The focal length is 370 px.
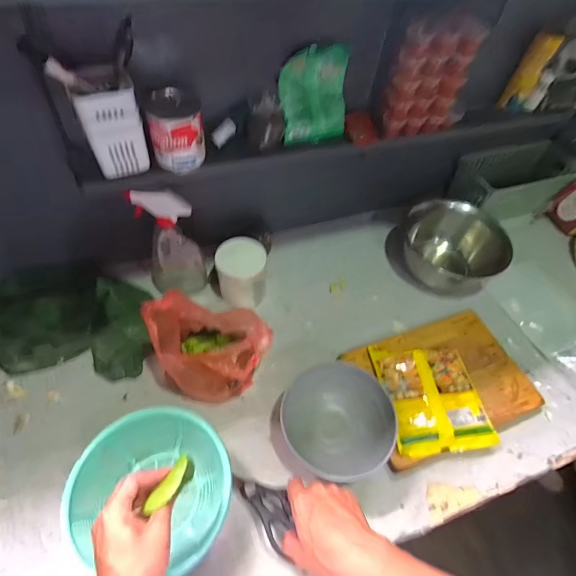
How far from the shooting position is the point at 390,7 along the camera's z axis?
1.754 feet

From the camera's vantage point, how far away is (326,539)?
0.367 meters

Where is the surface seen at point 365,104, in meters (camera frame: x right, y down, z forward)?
(0.135, -0.318, 0.633)

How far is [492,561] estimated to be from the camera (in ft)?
3.873

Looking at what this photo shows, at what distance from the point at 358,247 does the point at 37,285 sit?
61.8cm

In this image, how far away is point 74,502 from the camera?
433 mm

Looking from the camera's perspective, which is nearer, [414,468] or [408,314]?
[414,468]

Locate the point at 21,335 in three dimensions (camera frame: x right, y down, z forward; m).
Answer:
(-0.446, 0.079, 0.612)

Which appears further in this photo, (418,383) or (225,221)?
(225,221)

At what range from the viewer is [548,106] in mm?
717

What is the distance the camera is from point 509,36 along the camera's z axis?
25.64 inches

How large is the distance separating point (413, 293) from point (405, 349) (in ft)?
0.505

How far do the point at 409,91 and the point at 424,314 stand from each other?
390 mm

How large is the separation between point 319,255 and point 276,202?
14.9cm

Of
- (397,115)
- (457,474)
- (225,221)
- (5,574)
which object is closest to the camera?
(5,574)

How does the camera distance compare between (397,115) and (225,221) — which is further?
(225,221)

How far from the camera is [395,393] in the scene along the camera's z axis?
0.579 metres

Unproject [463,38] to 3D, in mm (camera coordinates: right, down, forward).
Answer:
(253, -360, 527)

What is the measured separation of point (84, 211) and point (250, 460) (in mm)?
531

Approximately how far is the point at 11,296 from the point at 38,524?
1.238ft

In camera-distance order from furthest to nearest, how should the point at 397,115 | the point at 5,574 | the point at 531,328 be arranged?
the point at 531,328
the point at 397,115
the point at 5,574

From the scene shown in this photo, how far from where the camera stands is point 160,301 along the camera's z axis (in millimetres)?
476

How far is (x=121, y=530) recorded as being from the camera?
1.097 feet
